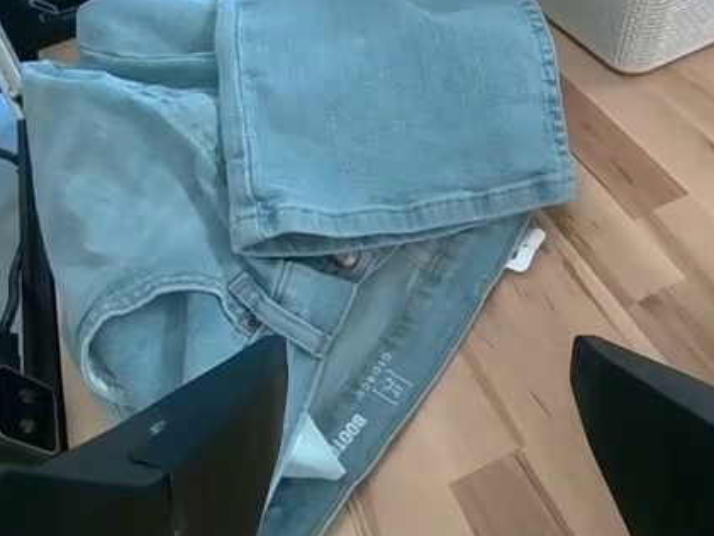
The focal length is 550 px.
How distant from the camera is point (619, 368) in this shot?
0.284 ft

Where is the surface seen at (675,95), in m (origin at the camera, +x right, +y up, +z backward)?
(0.238, 0.129, -0.395)

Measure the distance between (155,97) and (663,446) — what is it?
0.298 meters

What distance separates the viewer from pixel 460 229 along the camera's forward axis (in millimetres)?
315

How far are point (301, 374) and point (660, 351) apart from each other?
0.193 metres

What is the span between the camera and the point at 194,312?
278 millimetres

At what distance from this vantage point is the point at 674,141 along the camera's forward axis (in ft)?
1.213

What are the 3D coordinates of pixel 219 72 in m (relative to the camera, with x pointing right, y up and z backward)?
(-0.075, 0.108, -0.305)

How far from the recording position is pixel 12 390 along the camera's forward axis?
0.292 m

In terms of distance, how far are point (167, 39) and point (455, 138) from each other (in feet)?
0.613

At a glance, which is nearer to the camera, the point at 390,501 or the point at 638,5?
the point at 390,501

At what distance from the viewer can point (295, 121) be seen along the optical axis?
302mm

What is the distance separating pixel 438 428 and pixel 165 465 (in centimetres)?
24.2

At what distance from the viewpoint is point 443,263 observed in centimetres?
32.4

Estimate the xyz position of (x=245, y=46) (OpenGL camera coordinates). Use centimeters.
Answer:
(-6.3, 12.5, -31.2)

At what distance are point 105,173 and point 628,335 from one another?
296 millimetres

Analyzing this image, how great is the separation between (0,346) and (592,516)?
32.2cm

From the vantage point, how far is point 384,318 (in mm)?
312

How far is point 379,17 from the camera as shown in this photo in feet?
1.076
